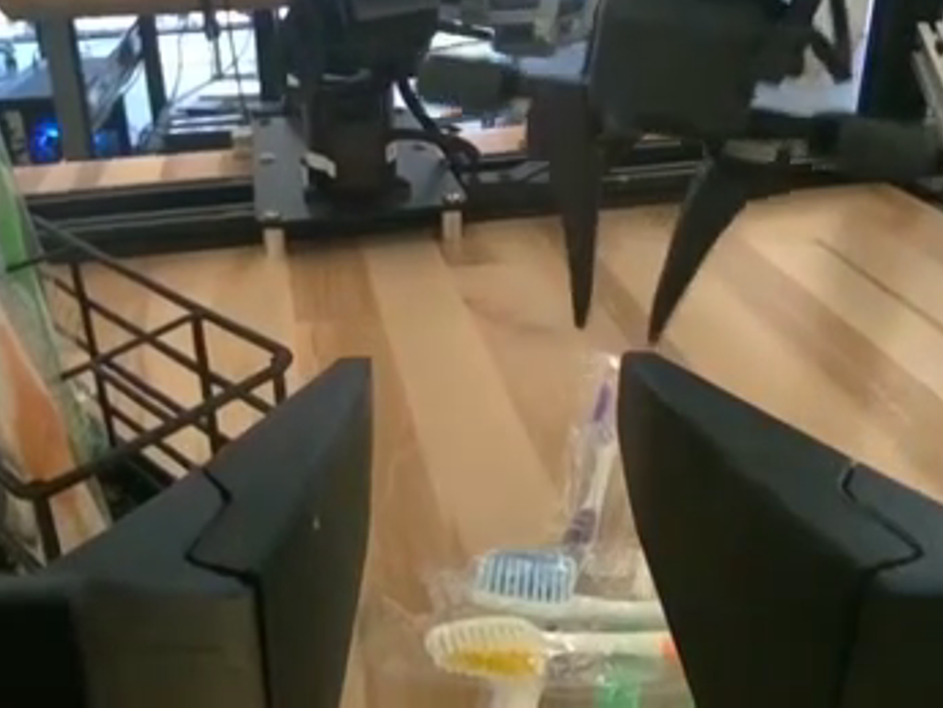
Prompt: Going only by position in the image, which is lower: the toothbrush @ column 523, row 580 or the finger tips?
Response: the toothbrush @ column 523, row 580

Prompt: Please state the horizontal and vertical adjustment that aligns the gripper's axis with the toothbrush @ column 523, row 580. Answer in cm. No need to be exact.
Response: 2 centimetres to the right, 13 centimetres down

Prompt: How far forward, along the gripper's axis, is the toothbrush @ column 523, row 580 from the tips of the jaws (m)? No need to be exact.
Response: 0.11 metres

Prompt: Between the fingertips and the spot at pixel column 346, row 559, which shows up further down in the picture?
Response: the spot at pixel column 346, row 559

